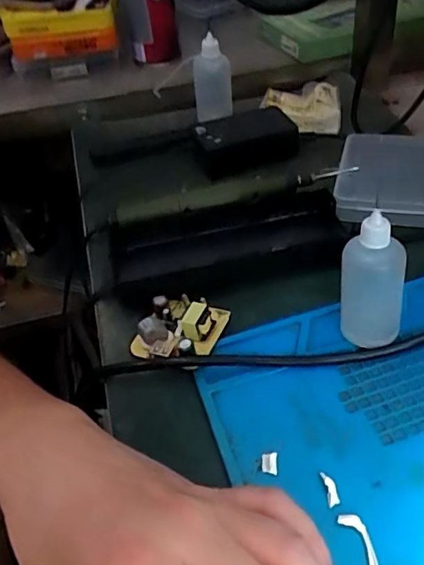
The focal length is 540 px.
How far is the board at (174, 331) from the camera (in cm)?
33.3
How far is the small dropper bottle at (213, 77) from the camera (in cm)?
51.4
